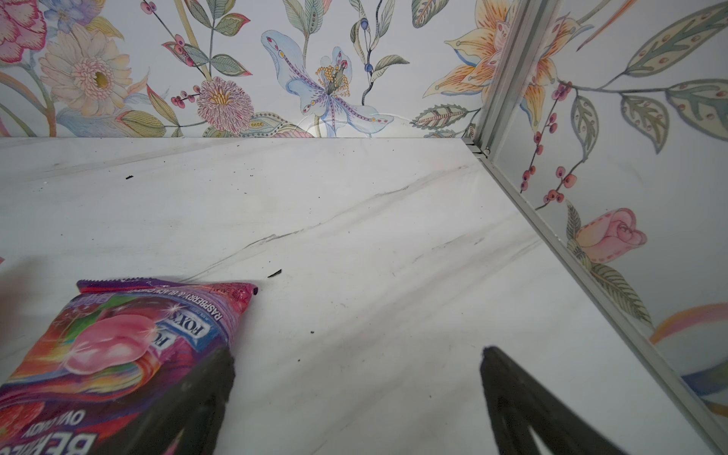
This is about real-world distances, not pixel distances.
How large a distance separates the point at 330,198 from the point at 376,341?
16.9 cm

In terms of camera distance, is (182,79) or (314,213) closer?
(314,213)

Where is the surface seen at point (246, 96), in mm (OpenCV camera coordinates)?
(-183, -188, 434)

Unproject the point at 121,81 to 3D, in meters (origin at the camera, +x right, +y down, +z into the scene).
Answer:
(-0.369, -0.199, 0.404)

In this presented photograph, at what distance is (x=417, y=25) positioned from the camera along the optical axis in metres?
0.39

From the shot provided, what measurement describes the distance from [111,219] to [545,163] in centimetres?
55.1

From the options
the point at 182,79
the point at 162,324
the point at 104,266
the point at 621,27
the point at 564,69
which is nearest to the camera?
the point at 162,324

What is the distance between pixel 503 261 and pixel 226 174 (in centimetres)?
34.4

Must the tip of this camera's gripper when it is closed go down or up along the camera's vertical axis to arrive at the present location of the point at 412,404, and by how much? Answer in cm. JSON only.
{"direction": "down", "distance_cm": 6.3}

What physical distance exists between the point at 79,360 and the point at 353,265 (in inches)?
7.28

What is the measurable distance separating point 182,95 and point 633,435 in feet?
2.02

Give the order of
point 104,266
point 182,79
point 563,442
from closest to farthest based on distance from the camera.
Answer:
point 563,442 < point 104,266 < point 182,79

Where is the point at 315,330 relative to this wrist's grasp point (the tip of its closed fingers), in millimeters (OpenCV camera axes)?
(-29, 32, 101)

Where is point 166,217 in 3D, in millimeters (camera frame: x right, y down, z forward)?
(-206, 2, 279)

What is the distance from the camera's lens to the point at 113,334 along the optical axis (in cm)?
15.1

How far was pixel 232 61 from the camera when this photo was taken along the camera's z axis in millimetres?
404

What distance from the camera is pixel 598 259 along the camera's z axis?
0.30m

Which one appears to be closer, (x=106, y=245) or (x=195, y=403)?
(x=195, y=403)

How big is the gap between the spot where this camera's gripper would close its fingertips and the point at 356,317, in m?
0.11

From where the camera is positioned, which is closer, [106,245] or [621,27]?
[106,245]

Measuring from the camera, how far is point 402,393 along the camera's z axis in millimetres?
167

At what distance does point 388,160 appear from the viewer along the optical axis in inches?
15.01

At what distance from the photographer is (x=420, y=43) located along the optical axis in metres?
0.40

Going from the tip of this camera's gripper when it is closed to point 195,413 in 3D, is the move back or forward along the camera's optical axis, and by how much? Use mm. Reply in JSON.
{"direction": "back", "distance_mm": 19}

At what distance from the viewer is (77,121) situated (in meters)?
0.43

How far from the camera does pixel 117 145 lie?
0.39 meters

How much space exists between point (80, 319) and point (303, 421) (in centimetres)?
15.3
